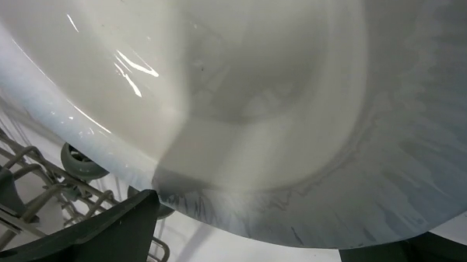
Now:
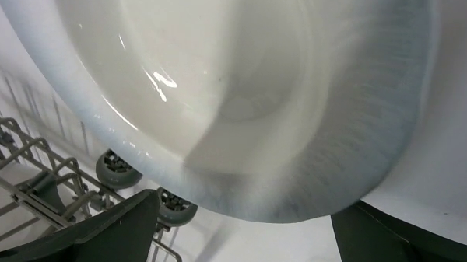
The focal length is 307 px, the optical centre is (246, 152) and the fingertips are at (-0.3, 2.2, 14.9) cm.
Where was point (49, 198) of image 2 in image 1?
[3, 197]
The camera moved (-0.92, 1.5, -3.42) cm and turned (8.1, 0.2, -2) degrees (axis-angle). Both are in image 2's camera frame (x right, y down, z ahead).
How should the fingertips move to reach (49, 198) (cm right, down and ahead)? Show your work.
Same point in image 1: (3, 197)
Lens distortion: small
Without the rotation = (3, 197) rotated by (-8.1, -0.2, 2) degrees = (-8, 234)
Shift in x = -8 − 49 = -57 px
Pixels from centre = -8 − 246 = -254 px
Depth = (focal length × move right − pixels from centre × move ahead) / shift = (307 × (-0.92) − (-254) × (-3.42)) / (-57) = (-282.44 − 868.68) / (-57) = -1151.12 / (-57) = 20.2 cm
Right of the camera ≈ -13.2 cm
Down from the camera ≈ 3.1 cm
From the fingertips = (right, down, depth) − fingertips = (-13.2, 3.1, 20.2) − (-0.3, 2.2, 14.9) = (-12.9, 0.9, 5.3) cm
Between the fingers? no
